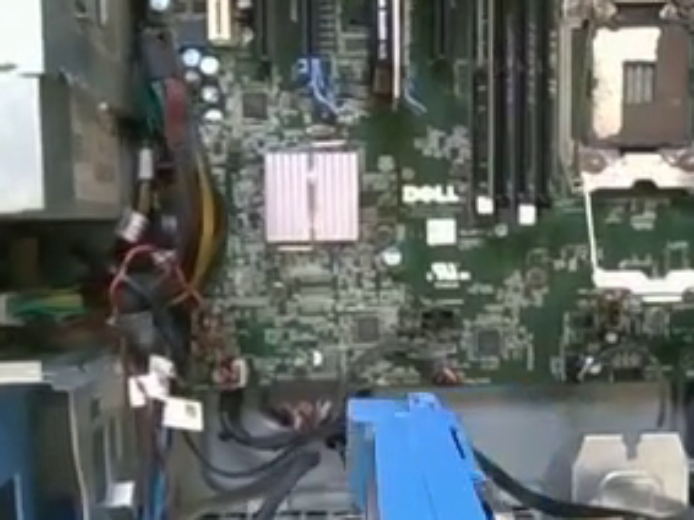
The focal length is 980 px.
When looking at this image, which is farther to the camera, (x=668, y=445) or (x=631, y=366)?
(x=631, y=366)

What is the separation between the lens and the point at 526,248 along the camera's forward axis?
478 mm

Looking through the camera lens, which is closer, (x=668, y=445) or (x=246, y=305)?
(x=668, y=445)

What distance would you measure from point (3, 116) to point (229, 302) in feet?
0.578

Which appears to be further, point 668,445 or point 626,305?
point 626,305

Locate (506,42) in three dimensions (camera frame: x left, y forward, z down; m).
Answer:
(-0.076, 0.473, -0.102)

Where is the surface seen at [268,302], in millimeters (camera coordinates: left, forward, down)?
(38, 477, 22)

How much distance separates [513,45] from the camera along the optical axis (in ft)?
1.550

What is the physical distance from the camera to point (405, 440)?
0.211 meters

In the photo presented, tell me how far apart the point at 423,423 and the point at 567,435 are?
0.289m

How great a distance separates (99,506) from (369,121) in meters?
0.221

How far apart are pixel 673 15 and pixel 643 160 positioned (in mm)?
71

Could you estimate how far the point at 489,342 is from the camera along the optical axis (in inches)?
18.90

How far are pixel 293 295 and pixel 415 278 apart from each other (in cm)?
6.0

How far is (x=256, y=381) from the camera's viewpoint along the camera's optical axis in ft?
1.568

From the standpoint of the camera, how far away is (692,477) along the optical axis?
50.4cm

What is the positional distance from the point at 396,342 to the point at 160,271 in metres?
0.125

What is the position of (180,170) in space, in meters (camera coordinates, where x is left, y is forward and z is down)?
(0.067, 0.400, -0.036)

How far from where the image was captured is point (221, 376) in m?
0.473

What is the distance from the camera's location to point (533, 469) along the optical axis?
0.493 metres

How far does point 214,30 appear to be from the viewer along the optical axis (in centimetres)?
45.8
